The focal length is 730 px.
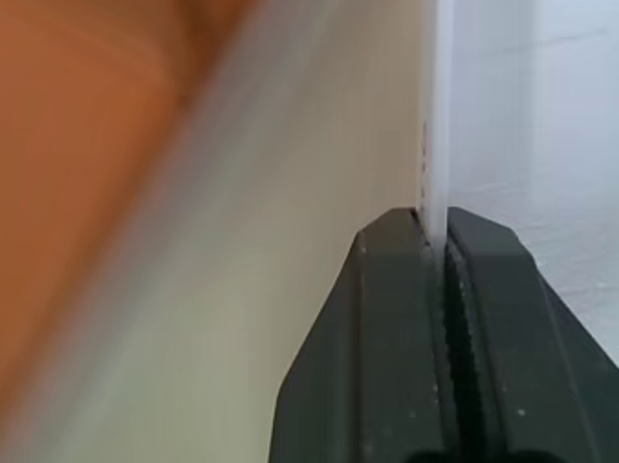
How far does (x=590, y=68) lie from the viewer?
11.1 centimetres

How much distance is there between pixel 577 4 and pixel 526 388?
2.91 inches

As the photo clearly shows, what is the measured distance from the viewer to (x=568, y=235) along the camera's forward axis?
11.1 centimetres

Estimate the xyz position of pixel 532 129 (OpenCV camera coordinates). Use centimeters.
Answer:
(3.5, -1.6, 11.0)

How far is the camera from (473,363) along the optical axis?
0.07 meters

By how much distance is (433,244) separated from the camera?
0.08 metres

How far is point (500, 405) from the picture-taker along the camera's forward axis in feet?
0.20

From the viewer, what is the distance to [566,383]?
6.3cm

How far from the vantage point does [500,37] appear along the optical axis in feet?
0.36

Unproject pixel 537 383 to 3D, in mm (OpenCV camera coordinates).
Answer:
(20, 13, 63)

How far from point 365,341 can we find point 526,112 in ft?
0.20

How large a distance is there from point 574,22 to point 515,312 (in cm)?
6.3

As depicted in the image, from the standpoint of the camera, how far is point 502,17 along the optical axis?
0.11m

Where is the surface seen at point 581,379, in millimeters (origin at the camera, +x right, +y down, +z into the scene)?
(24, 13, 63)

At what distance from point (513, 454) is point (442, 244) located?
0.03 meters

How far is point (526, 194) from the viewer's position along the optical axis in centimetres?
11.0
